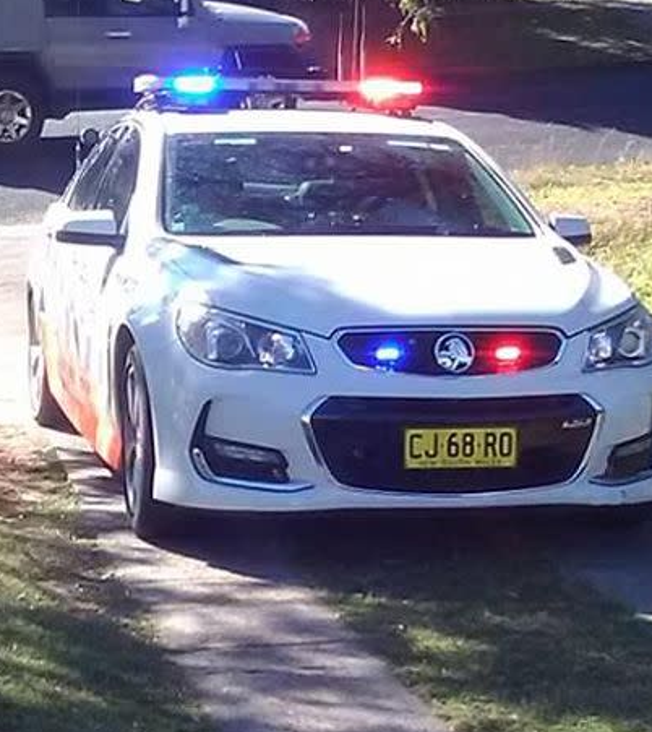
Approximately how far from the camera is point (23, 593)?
6873 millimetres

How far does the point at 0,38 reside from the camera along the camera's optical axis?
72.4 ft

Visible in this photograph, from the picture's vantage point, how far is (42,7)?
22.4 meters

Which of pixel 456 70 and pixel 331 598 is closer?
pixel 331 598

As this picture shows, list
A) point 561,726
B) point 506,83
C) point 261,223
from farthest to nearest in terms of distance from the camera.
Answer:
point 506,83, point 261,223, point 561,726

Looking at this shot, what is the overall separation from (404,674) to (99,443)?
8.95 ft

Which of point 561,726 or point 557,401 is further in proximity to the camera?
point 557,401

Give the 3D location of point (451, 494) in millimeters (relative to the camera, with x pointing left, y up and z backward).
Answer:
(-407, -415, -7584)

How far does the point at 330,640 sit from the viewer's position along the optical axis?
6717mm

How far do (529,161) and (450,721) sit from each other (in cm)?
1571

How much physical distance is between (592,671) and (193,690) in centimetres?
109

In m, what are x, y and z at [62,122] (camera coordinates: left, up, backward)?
(2.75, 2.54, -24.56)

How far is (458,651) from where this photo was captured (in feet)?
21.4

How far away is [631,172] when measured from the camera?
18854 millimetres

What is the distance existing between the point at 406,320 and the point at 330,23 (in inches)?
872

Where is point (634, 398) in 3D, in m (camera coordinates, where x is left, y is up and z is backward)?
(-1.02, -0.11, -7.77)

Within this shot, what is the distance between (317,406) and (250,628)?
0.91 meters

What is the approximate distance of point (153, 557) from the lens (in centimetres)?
772

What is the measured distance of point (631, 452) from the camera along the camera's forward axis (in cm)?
783

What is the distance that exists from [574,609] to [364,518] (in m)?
0.94

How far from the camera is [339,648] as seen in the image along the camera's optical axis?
663 centimetres

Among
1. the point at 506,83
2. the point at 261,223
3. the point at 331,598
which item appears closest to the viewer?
the point at 331,598

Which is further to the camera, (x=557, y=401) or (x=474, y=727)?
(x=557, y=401)
